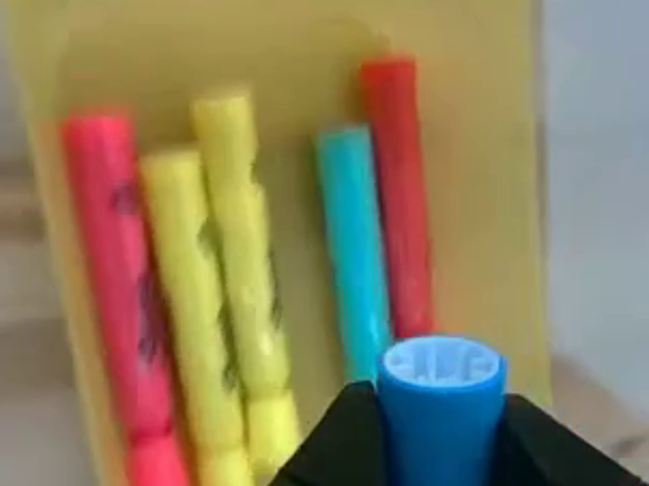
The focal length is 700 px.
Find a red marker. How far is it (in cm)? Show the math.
Position in the image: (99, 134)
Edges: (99, 322), (162, 312)
Size in the image = sqrt((162 - 99)^2 + (322 - 312)^2) = 64 px
Real size ≈ 1.8 cm
Depth = focal length * real size / size in the image = 700 * 1.8 / 64 = 19.7 cm
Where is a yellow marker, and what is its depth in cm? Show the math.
Position in the image: (175, 190)
Edges: (174, 341), (228, 331)
Size in the image = sqrt((228 - 174)^2 + (341 - 331)^2) = 55 px
Real size ≈ 1.6 cm
Depth = focal length * real size / size in the image = 700 * 1.6 / 55 = 20.4 cm
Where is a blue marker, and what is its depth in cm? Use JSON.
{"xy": [443, 373], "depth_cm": 9.5}
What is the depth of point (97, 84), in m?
0.201
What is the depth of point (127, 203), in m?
0.193
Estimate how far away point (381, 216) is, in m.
0.229
